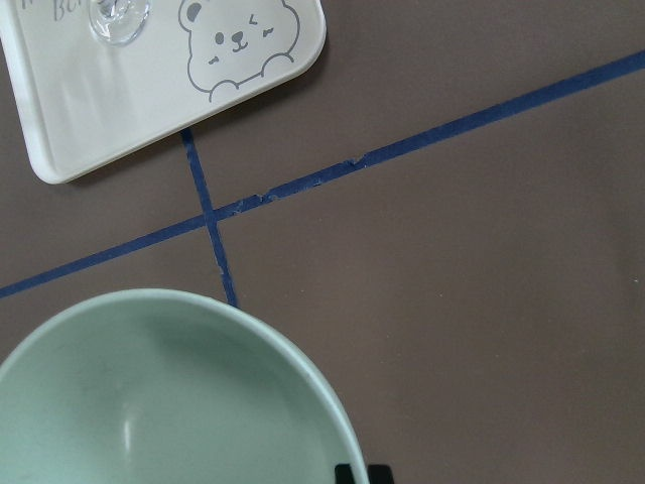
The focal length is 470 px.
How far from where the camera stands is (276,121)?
35.9 centimetres

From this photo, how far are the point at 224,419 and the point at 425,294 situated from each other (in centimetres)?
18.1

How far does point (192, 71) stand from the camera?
38.3 centimetres

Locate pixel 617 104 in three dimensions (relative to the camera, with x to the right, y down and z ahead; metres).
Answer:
(0.175, -0.081, 0.277)

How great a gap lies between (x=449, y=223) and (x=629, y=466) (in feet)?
0.60

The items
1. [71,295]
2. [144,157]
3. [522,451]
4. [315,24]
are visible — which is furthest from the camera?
[71,295]

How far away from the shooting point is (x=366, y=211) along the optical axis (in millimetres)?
337

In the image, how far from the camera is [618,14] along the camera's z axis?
27.5 centimetres

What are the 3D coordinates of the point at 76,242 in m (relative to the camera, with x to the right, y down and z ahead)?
(-0.235, 0.002, 0.443)

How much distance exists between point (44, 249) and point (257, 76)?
0.28 meters

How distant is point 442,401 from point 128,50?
1.265ft

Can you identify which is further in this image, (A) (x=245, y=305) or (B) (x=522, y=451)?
(A) (x=245, y=305)

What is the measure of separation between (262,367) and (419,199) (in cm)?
18.4

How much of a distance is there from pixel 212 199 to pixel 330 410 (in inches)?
10.03

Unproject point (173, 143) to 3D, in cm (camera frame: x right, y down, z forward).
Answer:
(-12.7, -8.2, 39.6)

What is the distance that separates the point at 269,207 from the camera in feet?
1.20

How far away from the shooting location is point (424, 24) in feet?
1.03

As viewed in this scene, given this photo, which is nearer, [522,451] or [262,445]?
[262,445]

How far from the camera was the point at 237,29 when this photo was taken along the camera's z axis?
1.200ft

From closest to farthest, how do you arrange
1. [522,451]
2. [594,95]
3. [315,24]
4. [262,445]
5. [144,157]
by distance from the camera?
[262,445] < [594,95] < [522,451] < [315,24] < [144,157]

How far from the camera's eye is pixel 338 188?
0.34m

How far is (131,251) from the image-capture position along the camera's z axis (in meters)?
0.42
